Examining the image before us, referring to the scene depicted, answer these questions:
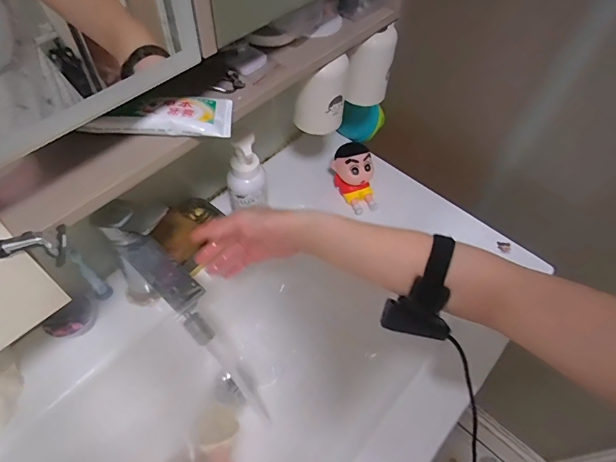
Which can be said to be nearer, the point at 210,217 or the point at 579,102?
the point at 579,102

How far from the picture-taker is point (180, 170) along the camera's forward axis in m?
0.658

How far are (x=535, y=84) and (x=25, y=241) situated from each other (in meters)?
0.483

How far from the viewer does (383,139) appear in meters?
0.755

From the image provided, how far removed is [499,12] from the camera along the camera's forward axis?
0.390 meters

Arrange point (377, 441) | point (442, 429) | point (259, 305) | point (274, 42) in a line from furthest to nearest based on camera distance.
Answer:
point (259, 305)
point (377, 441)
point (442, 429)
point (274, 42)

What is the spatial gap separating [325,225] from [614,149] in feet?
0.967

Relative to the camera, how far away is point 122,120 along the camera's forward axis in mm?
374

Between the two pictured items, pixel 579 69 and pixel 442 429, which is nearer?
pixel 579 69

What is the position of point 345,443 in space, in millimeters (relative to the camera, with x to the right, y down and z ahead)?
(54, 309, 604)

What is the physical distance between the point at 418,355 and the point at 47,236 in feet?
1.634

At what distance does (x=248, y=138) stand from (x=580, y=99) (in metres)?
0.376

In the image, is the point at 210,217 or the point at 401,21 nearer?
the point at 401,21

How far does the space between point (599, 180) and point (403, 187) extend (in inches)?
12.67

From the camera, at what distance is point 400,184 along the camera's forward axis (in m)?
0.752

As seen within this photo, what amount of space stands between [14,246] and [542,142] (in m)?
0.533

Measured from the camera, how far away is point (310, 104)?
1.798ft

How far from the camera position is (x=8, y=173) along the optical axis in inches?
13.50

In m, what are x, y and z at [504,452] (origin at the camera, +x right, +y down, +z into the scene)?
(0.566, 0.637, 1.210)

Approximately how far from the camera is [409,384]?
1.992 ft

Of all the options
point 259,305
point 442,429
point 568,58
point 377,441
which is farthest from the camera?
point 259,305

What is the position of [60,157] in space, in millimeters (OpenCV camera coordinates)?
(-221, -66, 364)

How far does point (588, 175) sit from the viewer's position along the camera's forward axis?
473 mm
